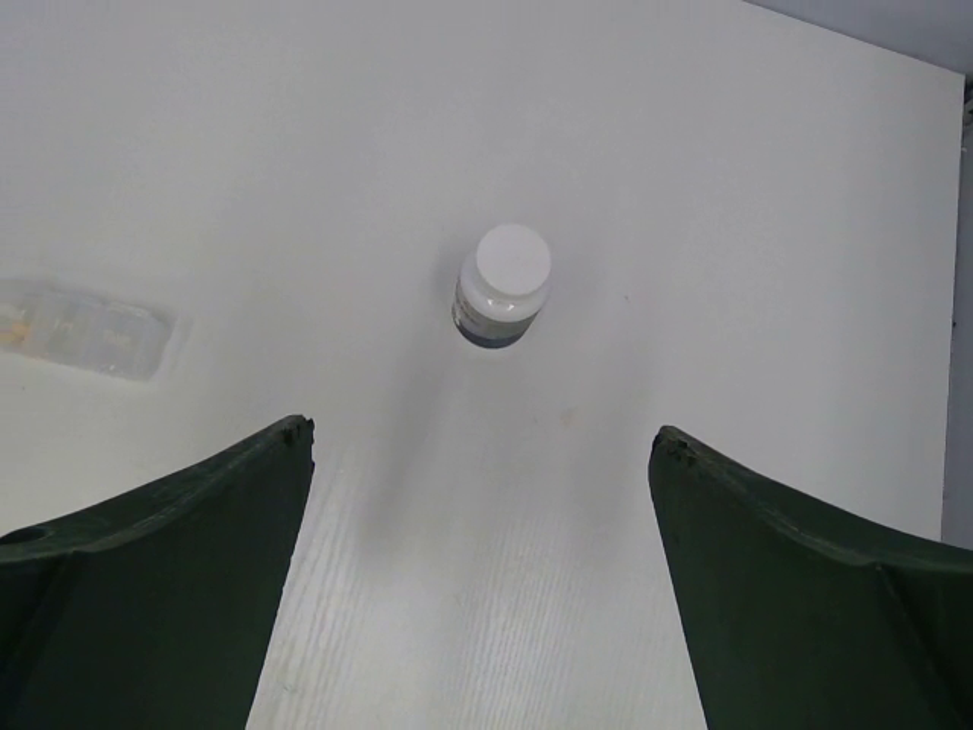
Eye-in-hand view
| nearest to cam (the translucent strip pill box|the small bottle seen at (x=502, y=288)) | small bottle |
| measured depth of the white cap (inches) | 11.8 |
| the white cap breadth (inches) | 1.5 |
